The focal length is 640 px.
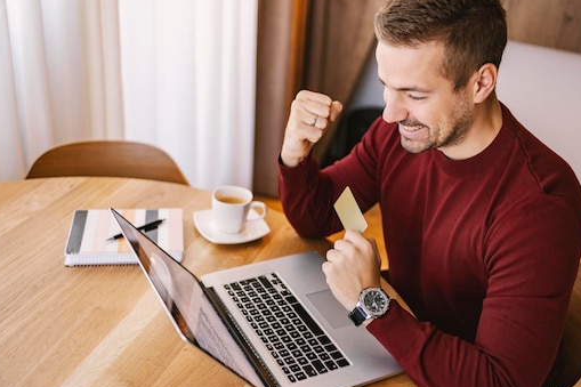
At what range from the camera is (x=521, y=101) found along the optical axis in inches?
118

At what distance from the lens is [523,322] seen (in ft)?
3.20

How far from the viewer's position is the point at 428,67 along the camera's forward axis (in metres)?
1.12

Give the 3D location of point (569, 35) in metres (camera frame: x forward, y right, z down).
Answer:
(2.56, 1.12, -0.63)

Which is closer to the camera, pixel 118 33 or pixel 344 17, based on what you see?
pixel 118 33

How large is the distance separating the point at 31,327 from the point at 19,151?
0.97 meters

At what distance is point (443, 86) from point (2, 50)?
1.22 metres

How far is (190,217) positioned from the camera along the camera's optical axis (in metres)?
1.38

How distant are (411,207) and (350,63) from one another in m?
1.69

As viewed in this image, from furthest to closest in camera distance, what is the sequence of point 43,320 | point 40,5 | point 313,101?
point 40,5 > point 313,101 > point 43,320

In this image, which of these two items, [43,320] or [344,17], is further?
[344,17]

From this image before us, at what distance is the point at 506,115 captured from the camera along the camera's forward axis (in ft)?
3.97

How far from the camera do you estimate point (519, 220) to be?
1067 mm

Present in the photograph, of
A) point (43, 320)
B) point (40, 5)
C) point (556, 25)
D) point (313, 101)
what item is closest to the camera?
point (43, 320)

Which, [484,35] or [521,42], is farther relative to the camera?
[521,42]

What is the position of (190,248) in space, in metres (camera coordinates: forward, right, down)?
(1.28, -0.20, 0.11)

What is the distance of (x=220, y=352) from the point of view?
0.90 m

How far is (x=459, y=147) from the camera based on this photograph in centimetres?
123

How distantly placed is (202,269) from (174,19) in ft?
4.64

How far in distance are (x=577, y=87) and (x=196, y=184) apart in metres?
1.76

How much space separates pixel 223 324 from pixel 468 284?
48 centimetres

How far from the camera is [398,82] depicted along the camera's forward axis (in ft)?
3.78

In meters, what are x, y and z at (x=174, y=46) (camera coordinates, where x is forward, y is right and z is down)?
(2.42, -0.43, -0.55)
